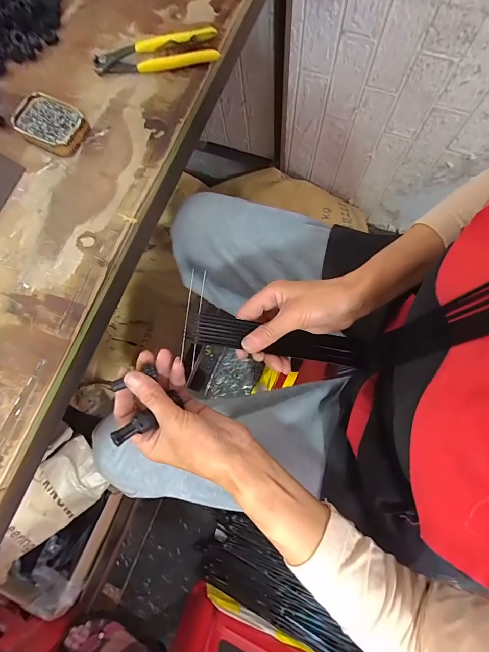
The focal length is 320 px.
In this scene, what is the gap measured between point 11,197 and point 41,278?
120 millimetres

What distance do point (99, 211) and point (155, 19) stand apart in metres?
0.290

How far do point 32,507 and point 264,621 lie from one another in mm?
649

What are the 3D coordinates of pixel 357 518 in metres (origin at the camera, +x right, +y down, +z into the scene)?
(0.132, 0.225, 0.380)

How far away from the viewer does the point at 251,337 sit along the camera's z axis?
32.1 cm

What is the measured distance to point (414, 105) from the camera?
0.698 m

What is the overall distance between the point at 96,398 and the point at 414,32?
1.160 meters

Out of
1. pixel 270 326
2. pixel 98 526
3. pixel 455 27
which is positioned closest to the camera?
pixel 270 326

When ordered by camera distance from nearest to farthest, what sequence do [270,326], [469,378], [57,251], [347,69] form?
[469,378], [270,326], [57,251], [347,69]

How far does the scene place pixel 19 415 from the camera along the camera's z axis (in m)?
0.345

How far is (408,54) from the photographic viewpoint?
2.014 ft

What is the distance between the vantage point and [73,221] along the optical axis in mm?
394

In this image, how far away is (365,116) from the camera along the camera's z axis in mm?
755

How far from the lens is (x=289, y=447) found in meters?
0.409

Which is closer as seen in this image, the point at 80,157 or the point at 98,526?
the point at 80,157

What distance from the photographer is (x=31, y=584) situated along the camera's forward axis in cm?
77.5

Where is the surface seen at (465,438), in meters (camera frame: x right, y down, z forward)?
(0.134, 0.068, 0.196)

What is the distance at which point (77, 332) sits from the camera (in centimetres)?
36.3

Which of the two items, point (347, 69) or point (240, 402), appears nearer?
point (240, 402)

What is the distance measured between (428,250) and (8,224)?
1.580 ft

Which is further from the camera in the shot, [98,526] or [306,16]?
[98,526]

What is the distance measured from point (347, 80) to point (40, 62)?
58.8 centimetres

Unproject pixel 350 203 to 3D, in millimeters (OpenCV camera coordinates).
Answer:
(344, -395, 1047)
